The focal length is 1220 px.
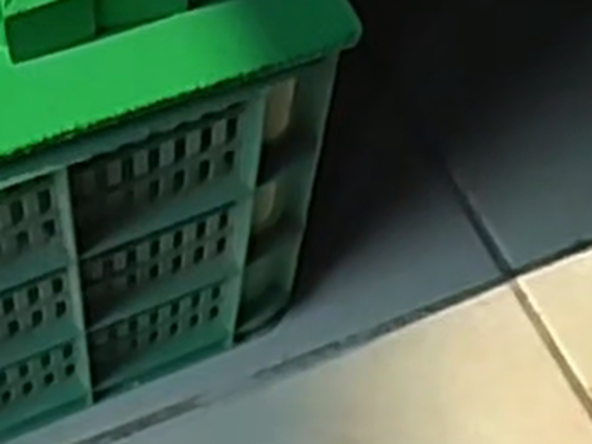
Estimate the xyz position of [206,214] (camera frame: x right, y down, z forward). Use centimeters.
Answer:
(-4.7, -0.4, 64.1)

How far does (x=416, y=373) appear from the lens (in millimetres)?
809

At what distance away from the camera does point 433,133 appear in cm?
88.7

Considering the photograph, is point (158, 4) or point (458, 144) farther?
point (458, 144)

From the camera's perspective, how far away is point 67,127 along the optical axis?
501mm

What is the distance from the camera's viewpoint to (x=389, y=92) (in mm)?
894

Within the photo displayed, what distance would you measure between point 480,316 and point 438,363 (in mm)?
48

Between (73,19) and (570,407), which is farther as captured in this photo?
(570,407)

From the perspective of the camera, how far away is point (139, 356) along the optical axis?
768 mm

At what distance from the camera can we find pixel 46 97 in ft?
1.663

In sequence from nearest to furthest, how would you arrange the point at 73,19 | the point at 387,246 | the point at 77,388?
1. the point at 73,19
2. the point at 77,388
3. the point at 387,246

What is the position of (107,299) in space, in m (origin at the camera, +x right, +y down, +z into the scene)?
(-0.105, 0.043, 0.676)

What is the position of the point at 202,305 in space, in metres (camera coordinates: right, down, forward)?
(-0.058, 0.053, 0.760)

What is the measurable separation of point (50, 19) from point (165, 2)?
0.171 ft

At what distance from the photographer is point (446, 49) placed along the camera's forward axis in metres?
0.904

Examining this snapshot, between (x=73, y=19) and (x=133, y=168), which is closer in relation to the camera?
(x=73, y=19)

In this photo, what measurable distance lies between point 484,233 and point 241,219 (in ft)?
0.867

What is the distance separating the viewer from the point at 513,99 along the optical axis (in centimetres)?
90.7

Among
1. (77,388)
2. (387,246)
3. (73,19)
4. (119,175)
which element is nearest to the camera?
(73,19)

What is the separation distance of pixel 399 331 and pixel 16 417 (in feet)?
0.855

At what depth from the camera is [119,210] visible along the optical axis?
0.601 meters

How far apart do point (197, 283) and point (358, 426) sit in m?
0.156

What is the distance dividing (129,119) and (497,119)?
0.441m
